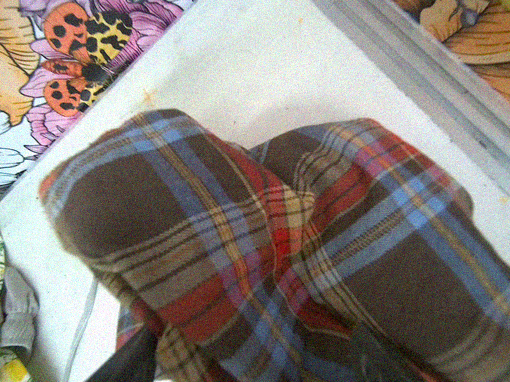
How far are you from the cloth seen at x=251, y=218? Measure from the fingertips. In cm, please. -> 5
